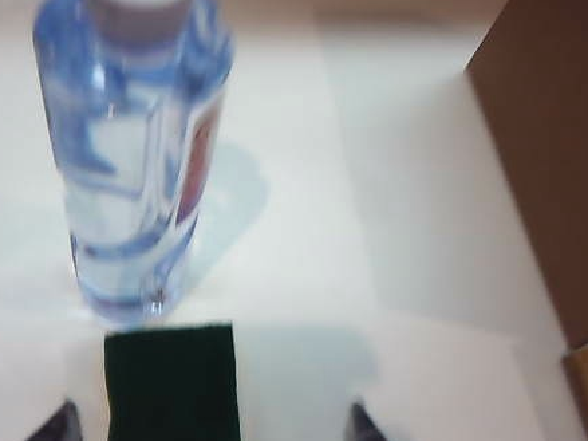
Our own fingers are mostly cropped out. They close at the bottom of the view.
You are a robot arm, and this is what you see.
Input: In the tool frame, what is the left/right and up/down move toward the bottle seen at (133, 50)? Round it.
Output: Shift 3 cm left and 3 cm up.
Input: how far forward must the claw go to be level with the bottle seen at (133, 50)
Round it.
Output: 10 cm along the approach axis.
